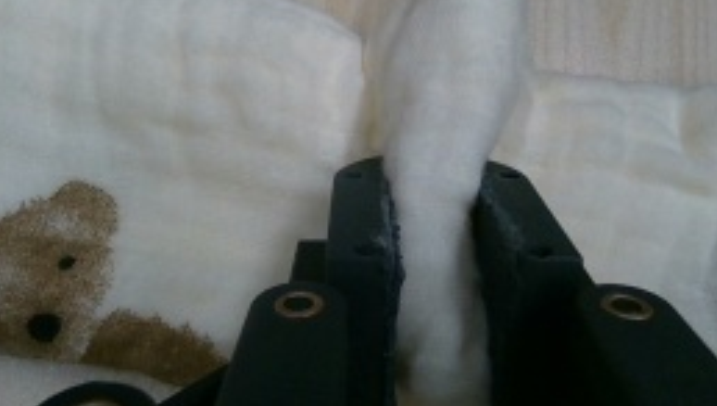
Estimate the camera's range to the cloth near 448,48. Roughly 111mm.
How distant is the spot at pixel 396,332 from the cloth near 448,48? Roughly 55mm.
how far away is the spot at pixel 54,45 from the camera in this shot Roughly 103mm.
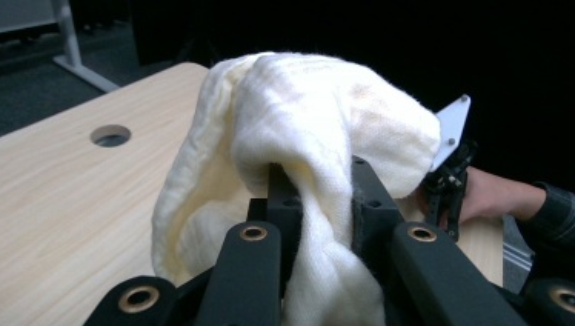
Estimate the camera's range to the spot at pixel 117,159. Roughly 416mm.
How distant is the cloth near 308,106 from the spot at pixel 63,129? Roughly 454mm.
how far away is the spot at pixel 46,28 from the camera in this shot Roughly 1691mm.
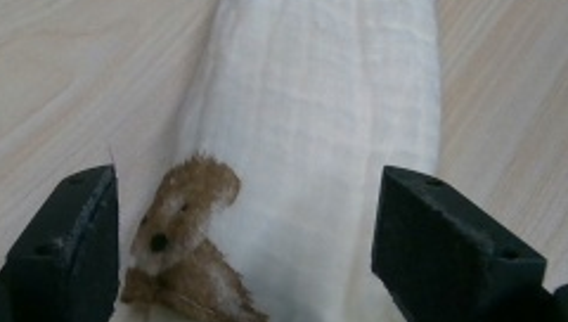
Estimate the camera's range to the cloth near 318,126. Roughly 170mm.
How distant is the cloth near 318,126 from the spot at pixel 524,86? Roughly 79mm.
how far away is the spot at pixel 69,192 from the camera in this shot Roughly 83mm.
